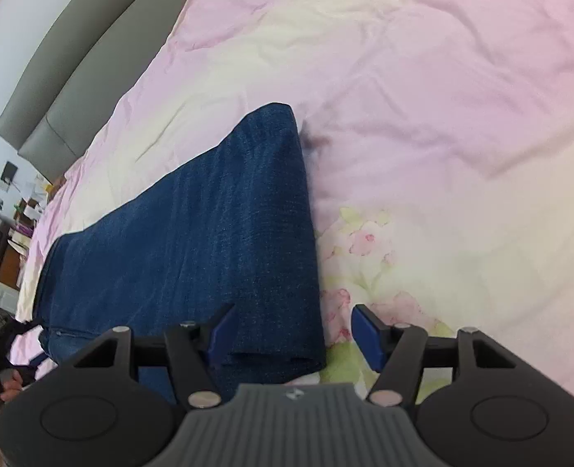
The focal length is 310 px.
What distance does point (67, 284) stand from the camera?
0.316 meters

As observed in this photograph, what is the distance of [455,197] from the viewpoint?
0.495 ft

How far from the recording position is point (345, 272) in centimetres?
16.9

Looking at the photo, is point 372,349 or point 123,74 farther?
point 123,74

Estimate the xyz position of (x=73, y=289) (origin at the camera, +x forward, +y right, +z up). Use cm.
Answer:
(29.8, -25.3, -6.5)

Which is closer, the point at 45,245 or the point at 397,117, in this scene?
the point at 397,117

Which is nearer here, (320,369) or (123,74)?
(320,369)

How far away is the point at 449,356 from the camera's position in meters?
0.076

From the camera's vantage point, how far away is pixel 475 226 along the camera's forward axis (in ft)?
0.452

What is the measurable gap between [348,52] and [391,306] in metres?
0.245

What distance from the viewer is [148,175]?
15.32 inches

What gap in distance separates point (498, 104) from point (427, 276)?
127mm

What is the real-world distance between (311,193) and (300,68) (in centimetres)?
17.0

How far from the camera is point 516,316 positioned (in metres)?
0.108

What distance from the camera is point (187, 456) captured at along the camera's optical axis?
41mm

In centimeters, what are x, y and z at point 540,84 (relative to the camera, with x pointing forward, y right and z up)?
(13.9, 17.3, 10.4)

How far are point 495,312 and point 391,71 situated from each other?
0.203 m

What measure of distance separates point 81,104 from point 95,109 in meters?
0.077

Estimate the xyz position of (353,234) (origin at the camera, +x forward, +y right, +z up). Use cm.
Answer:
(17.7, 3.9, -0.1)

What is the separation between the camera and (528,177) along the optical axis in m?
0.128

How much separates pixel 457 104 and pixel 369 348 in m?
0.172

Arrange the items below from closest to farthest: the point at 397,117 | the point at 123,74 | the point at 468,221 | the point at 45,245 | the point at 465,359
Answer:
the point at 465,359, the point at 468,221, the point at 397,117, the point at 45,245, the point at 123,74

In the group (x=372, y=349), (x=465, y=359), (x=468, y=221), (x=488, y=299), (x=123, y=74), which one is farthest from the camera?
(x=123, y=74)
